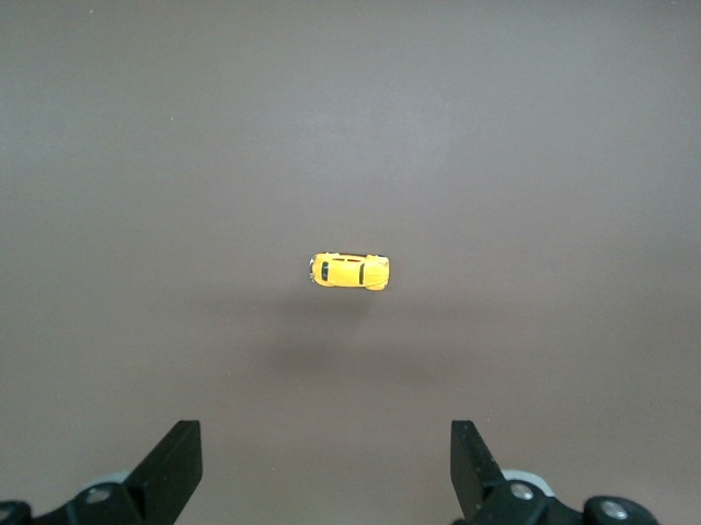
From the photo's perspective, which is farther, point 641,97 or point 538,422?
point 538,422

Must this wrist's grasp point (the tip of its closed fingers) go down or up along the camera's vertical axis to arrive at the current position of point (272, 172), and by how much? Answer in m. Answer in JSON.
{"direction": "up", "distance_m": 0.193}

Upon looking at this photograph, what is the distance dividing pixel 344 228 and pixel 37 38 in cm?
48.3

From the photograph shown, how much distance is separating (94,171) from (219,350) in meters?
0.31

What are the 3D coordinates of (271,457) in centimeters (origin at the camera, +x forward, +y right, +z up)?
(65.1, -12.8, -29.4)

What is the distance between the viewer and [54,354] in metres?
0.64

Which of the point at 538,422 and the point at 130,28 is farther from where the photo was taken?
the point at 538,422

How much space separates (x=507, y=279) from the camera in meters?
0.60

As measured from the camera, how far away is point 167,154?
58.5 cm

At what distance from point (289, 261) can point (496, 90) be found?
0.36 m

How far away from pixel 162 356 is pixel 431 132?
0.50 metres

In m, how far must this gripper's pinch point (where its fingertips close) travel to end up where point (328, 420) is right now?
0.50

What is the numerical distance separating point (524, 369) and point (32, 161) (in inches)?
29.99

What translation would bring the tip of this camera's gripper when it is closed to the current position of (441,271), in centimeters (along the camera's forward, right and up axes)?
(43.4, 13.4, 5.6)

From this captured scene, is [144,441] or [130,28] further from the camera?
[144,441]

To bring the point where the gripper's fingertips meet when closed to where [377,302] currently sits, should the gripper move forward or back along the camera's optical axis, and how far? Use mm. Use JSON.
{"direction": "forward", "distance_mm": 444}

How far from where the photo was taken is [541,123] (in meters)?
0.56

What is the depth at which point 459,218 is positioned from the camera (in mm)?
586

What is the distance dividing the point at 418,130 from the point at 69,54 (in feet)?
1.58

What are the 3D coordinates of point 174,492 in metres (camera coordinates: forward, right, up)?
(0.130, -0.055, -0.070)

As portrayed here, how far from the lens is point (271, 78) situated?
0.56 m

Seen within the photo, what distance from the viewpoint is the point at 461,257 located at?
594 millimetres

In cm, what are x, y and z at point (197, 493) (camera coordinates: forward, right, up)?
(66.4, -24.6, -35.8)

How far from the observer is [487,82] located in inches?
21.90

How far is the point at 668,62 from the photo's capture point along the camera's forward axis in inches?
21.46
